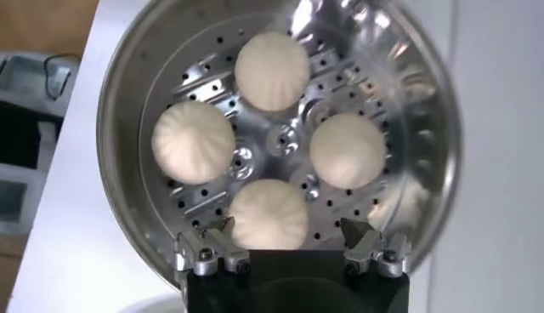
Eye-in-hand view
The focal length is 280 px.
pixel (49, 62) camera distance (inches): 35.6
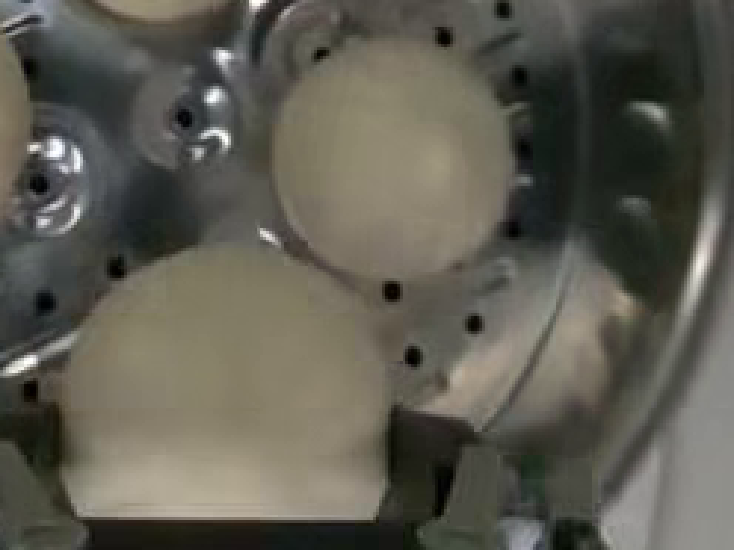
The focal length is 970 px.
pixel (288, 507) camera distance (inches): 8.3
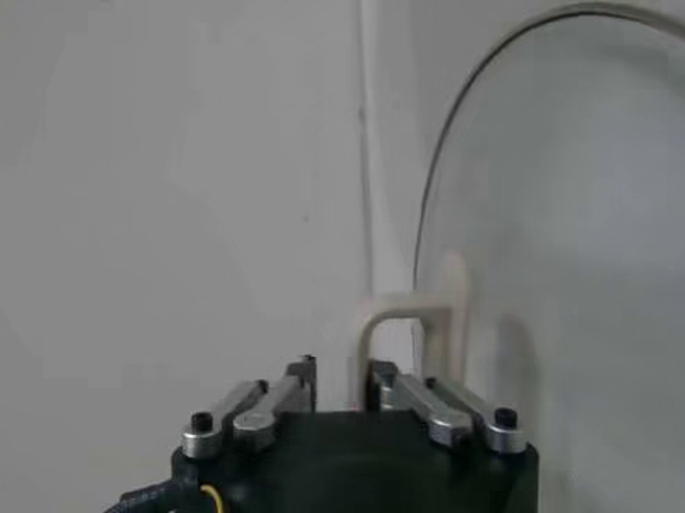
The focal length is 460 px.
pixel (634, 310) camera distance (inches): 5.7
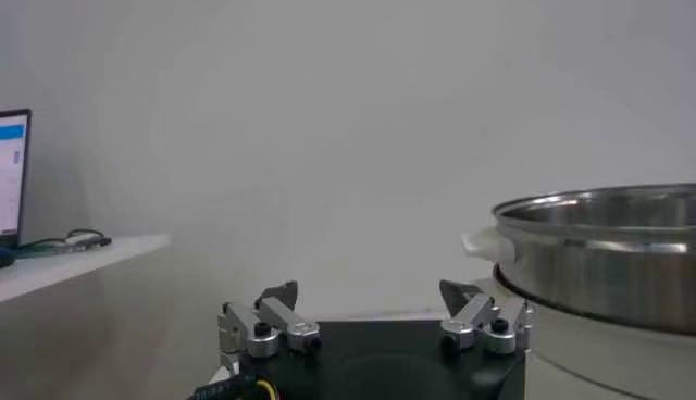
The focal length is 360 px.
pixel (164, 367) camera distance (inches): 28.9
